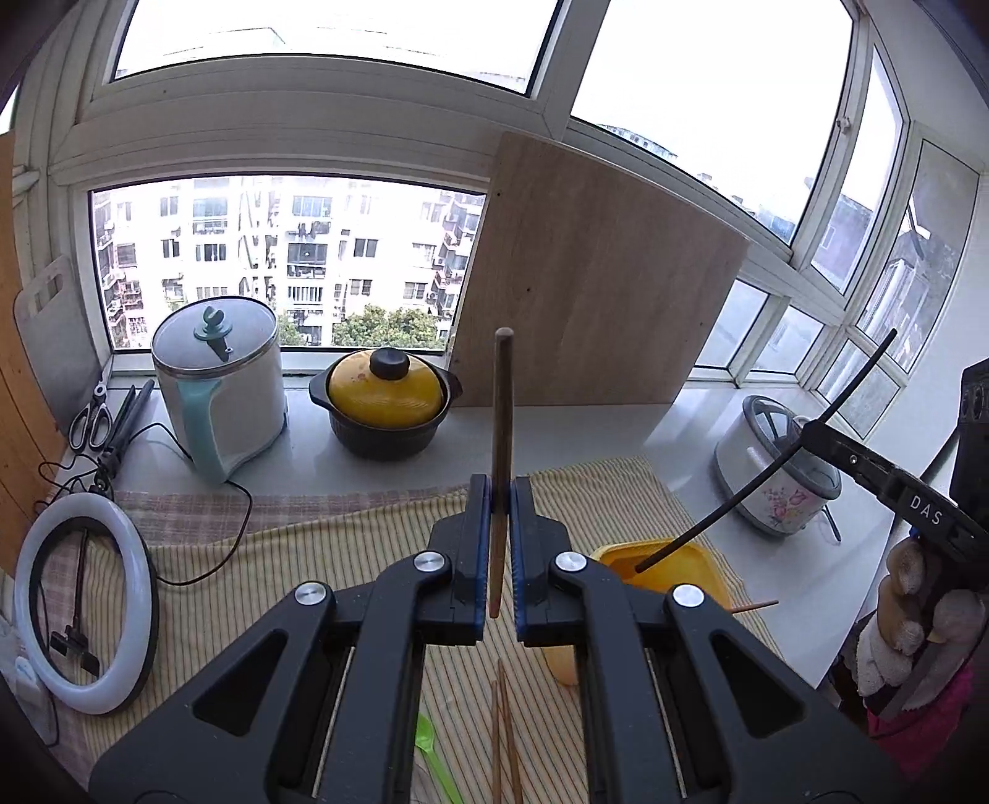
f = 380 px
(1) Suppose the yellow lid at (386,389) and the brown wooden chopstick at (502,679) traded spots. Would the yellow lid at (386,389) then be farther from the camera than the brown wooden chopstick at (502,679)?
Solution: No.
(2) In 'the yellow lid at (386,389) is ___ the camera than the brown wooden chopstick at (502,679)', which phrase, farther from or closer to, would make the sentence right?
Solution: Farther from.
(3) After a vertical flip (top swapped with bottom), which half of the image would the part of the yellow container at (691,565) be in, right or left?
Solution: Right.
